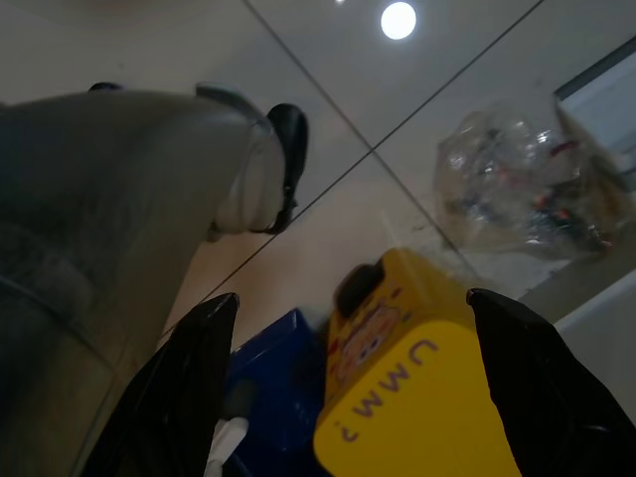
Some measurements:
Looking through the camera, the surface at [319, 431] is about 42.7 cm away.
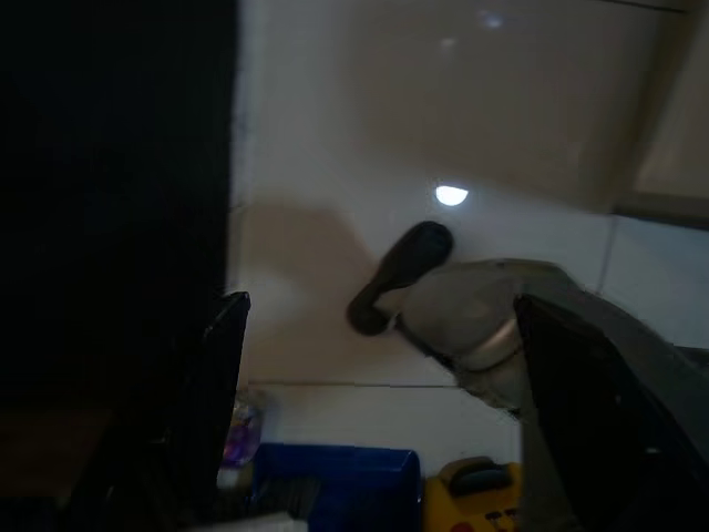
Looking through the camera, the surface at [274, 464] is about 71.5 cm away.
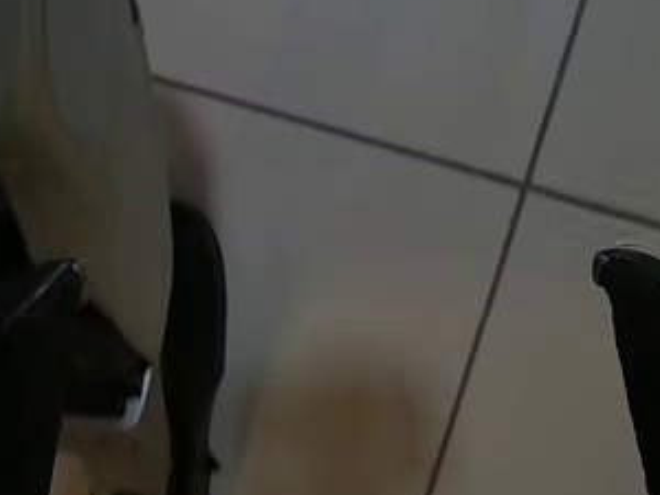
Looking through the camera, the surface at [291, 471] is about 51.5 cm away.
